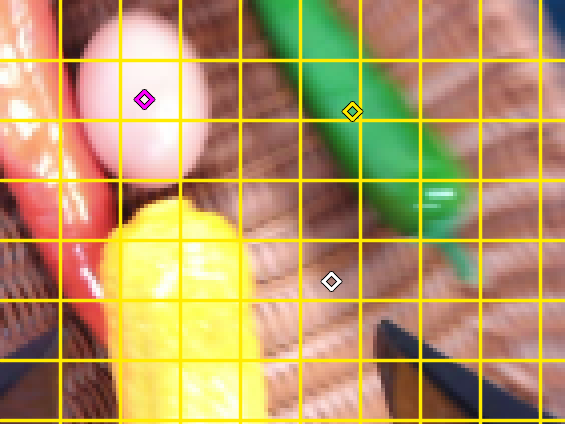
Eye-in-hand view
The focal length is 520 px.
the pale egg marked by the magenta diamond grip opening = 4 centimeters.
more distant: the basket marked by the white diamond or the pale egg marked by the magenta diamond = The basket.
